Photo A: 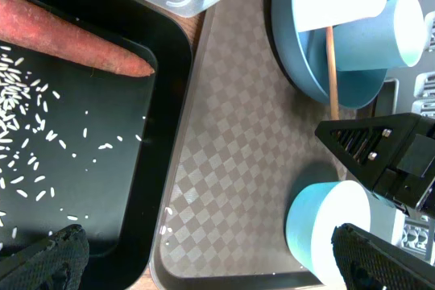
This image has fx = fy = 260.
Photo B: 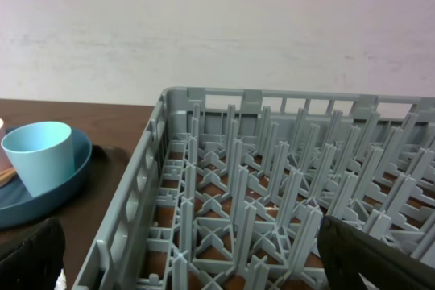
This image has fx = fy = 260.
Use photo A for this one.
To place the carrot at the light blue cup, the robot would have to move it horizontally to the right in the image.
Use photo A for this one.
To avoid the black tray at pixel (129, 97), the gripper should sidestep right.
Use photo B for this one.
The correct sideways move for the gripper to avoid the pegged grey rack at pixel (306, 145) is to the left.
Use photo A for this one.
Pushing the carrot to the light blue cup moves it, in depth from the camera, farther
